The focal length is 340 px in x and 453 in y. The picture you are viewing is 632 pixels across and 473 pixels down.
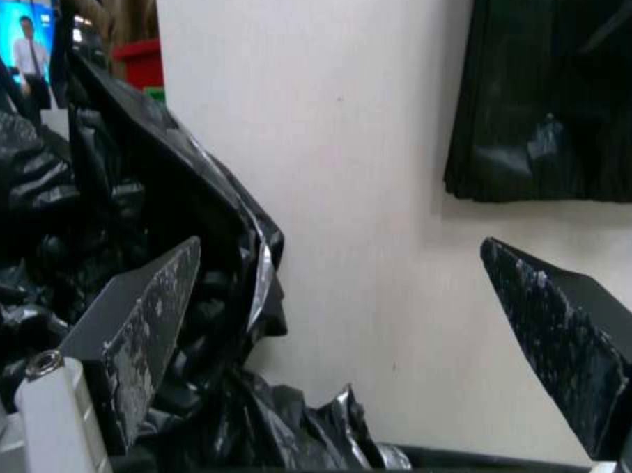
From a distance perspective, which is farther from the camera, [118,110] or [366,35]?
[366,35]

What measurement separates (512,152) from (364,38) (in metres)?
0.227

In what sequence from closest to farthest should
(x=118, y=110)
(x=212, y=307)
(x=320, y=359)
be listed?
1. (x=118, y=110)
2. (x=212, y=307)
3. (x=320, y=359)

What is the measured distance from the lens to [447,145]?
0.486m

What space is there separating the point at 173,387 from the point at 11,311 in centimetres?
20.2

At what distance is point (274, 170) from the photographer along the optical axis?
533 millimetres

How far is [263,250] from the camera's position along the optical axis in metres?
0.422

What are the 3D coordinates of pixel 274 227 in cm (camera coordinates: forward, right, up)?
(51.8, -6.3, 1.0)

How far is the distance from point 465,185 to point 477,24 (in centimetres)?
14.5

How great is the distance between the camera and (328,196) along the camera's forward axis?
529 mm

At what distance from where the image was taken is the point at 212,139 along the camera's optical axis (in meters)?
0.539

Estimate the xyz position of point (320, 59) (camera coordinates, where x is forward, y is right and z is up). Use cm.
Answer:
(49.0, 0.7, 19.1)

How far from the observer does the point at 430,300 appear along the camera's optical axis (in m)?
0.537

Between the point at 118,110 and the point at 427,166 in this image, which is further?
the point at 427,166

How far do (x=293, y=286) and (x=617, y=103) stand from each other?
18.35 inches

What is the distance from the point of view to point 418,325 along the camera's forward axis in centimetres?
54.9

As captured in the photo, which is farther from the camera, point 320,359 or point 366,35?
point 320,359

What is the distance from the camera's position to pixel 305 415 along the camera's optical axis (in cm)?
46.5

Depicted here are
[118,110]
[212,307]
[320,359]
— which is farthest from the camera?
[320,359]

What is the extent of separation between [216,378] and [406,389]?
1.051 feet

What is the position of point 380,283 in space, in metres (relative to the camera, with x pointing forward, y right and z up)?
(0.545, 0.104, -0.057)

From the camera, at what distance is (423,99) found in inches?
18.87

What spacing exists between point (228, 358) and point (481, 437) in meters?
0.436
